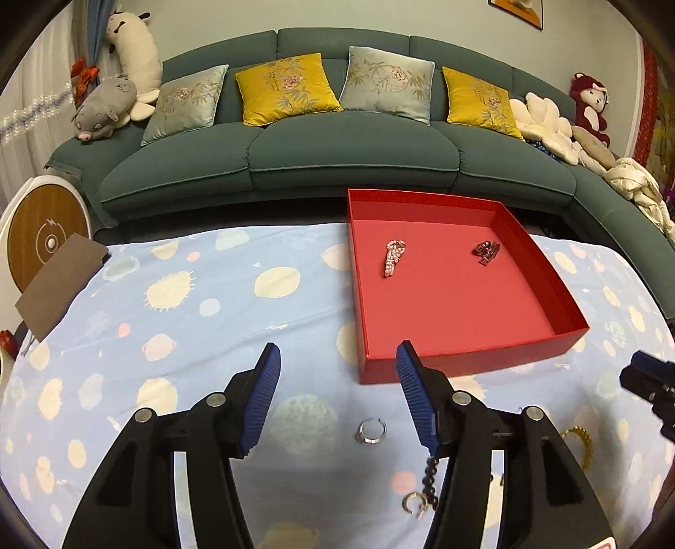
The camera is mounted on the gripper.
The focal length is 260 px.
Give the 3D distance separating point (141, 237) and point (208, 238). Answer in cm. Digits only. 104.6
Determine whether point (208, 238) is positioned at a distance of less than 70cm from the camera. Yes.
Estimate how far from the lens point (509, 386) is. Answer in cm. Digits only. 18.9
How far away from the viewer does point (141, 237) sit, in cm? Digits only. 99.8
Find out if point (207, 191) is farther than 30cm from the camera Yes.
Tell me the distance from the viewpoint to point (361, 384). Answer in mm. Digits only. 199
